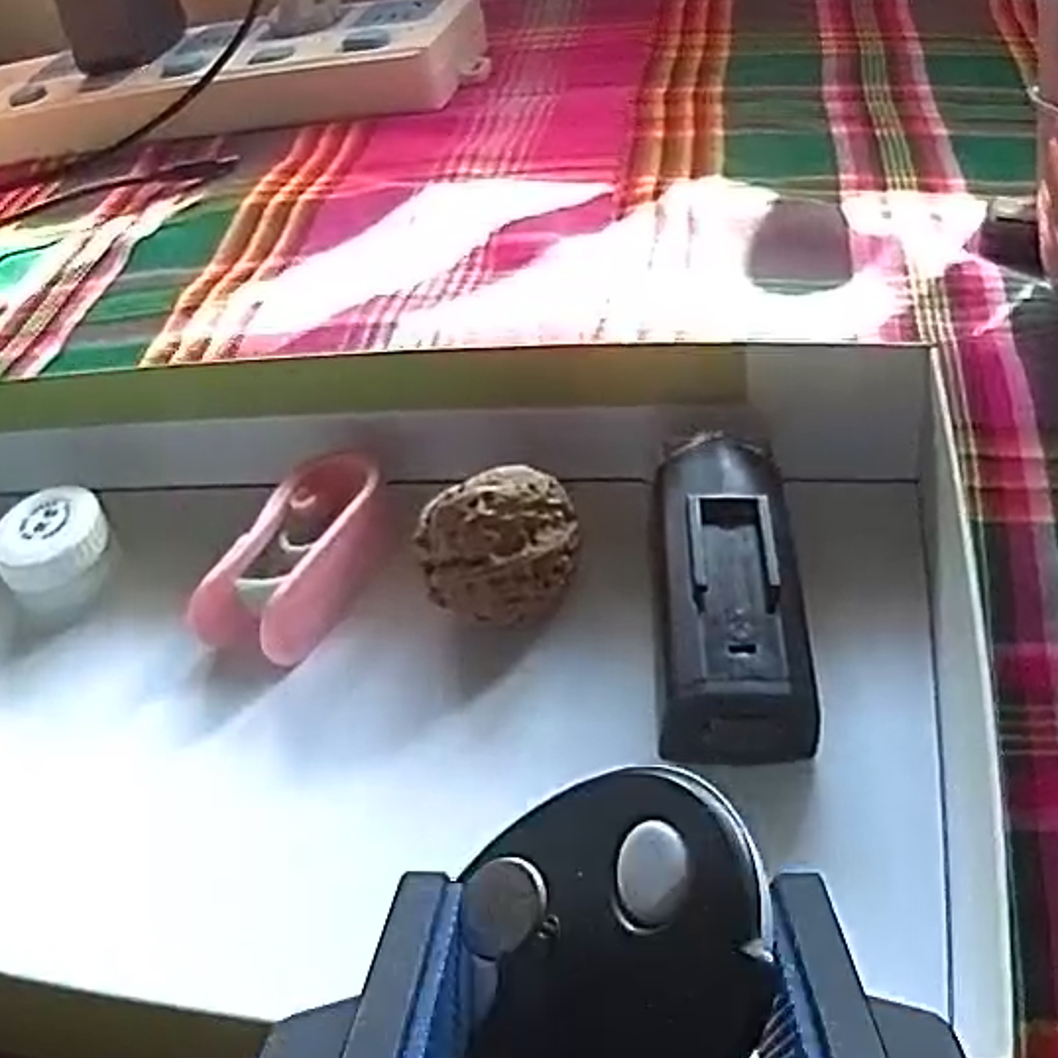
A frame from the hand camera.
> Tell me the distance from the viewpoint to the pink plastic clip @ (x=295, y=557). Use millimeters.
240
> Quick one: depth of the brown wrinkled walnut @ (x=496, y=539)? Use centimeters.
21.7
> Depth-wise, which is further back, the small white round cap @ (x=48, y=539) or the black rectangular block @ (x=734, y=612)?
small white round cap
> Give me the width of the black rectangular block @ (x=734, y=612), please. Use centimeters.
2.4
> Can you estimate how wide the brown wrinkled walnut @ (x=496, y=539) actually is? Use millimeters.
31
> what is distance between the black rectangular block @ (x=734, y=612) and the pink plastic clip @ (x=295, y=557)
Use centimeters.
9.2
